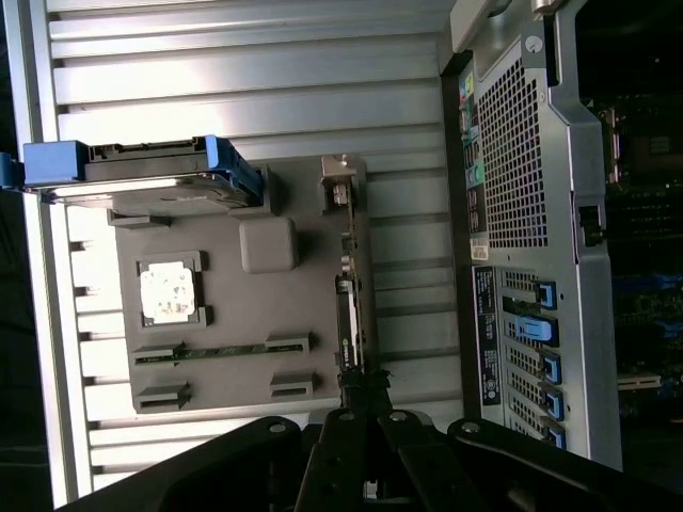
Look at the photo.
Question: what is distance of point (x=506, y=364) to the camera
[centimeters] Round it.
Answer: Around 35 centimeters.

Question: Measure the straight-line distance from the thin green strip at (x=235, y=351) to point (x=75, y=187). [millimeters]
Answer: Roughly 179 millimeters in a straight line.

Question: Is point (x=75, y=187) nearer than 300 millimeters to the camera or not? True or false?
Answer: True.

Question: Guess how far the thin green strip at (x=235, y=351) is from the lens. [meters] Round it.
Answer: That's 0.34 meters.

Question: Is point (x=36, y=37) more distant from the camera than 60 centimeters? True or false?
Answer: False.

